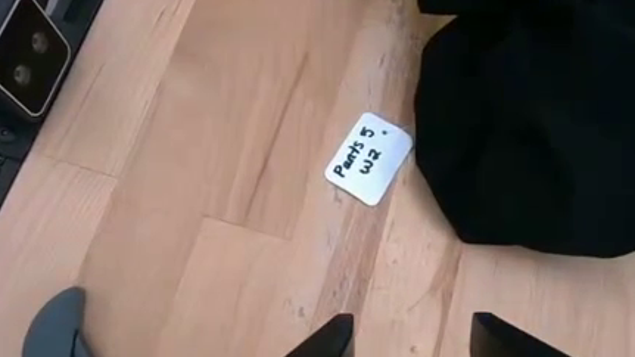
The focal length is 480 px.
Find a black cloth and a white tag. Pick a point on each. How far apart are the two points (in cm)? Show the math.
Black cloth: at (595, 139), depth ≈ 22.2 cm
White tag: at (370, 157), depth ≈ 27.3 cm
Offset in the image plane ≈ 10.5 cm
Depth offset = 27.3 - 22.2 = 5.1 cm
Straight-line distance = √(offset in the image plane² + depth offset²) = √(10.5² + 5.1²) = 11.7 cm
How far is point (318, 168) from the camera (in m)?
0.266
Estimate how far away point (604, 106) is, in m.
0.217
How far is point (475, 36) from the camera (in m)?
0.247
